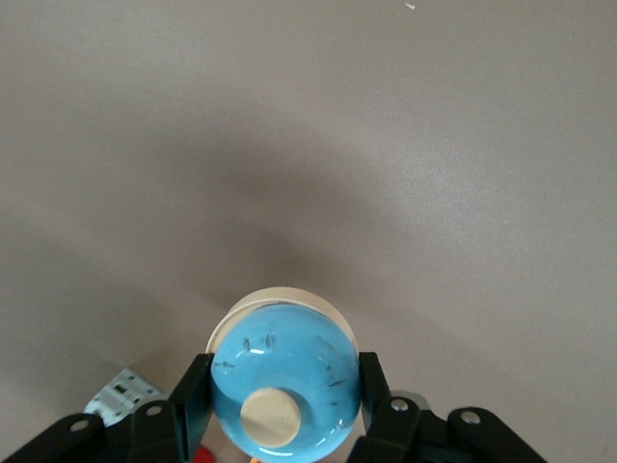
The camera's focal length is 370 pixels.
Measured in 3D, the distance from the spot at [81, 27] to the bell at pixel [284, 371] is 0.274 m.
The camera sees the spot at [15, 129] at a depth of 0.271 m.
Judging by eye, the spot at [374, 235] is 0.250 m from the camera.
Measured from the camera, the bell at pixel [284, 371] is 0.122 m away.
The spot at [328, 50] appears at a camera distance of 0.238 m.
